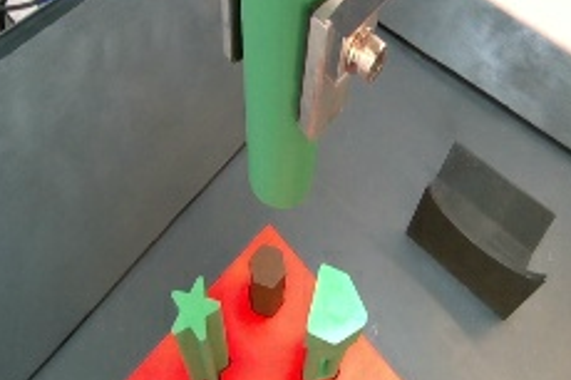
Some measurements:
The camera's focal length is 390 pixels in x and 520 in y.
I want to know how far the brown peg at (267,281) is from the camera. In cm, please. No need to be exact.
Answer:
33 cm
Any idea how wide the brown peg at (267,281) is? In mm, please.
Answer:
27 mm
